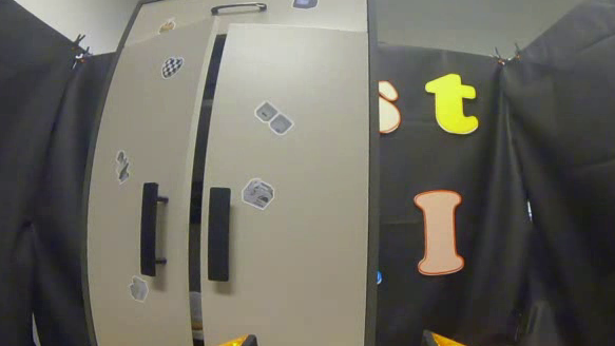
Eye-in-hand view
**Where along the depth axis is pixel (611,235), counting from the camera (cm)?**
57 cm

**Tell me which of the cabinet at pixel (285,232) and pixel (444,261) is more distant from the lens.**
pixel (444,261)

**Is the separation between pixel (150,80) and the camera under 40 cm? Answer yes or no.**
no

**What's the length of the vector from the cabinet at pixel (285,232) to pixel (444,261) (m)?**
0.75 m

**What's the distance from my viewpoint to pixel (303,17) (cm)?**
60 cm

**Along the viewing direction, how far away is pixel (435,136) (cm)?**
113 cm

